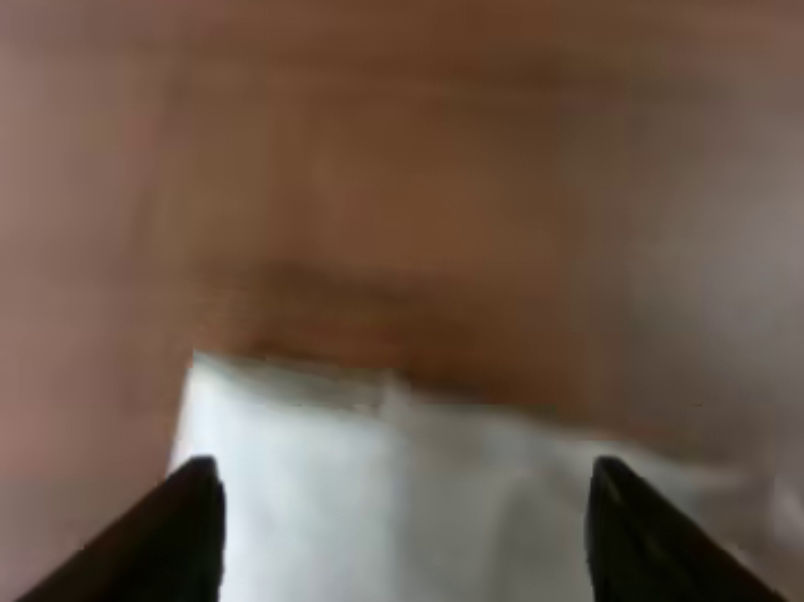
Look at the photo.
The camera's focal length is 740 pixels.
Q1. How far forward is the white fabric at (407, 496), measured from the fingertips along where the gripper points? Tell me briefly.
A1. 79 mm forward.

